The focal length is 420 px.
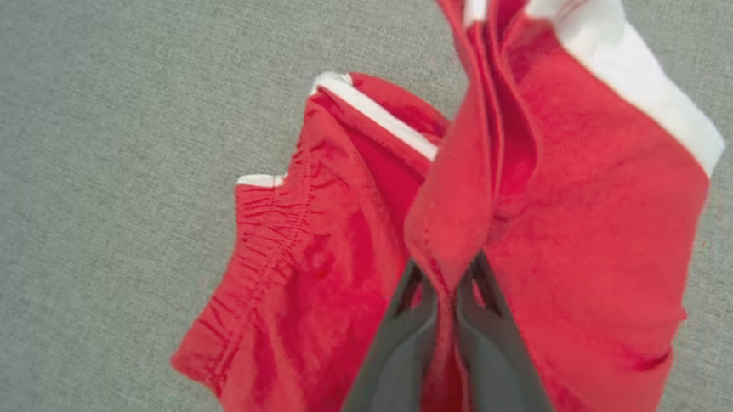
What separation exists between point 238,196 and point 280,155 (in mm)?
40

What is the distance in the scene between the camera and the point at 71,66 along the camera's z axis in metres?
0.238

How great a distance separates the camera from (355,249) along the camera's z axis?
15.2 centimetres

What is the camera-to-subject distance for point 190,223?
0.678ft

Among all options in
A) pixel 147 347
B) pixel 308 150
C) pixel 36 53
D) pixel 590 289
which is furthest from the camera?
pixel 36 53

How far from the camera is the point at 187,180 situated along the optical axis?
211 millimetres

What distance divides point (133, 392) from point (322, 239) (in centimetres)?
12.2

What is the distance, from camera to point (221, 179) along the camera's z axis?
20.8 cm

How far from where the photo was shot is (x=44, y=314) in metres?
0.214

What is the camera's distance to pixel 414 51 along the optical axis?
8.14 inches

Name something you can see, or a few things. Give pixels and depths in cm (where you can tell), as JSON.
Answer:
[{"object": "white hem", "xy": [610, 77]}, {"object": "garment", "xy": [296, 290], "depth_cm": 14.9}]

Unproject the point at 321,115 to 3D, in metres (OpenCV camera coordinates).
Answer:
(-0.016, -0.033, 0.159)

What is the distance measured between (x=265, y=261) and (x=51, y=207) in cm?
13.6

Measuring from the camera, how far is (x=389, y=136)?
0.153 metres

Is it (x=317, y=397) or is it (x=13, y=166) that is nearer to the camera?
(x=317, y=397)

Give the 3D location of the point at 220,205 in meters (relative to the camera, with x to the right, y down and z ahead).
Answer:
(-0.066, 0.000, 0.206)

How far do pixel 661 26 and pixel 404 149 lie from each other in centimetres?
15.6

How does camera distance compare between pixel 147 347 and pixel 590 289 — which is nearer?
pixel 590 289
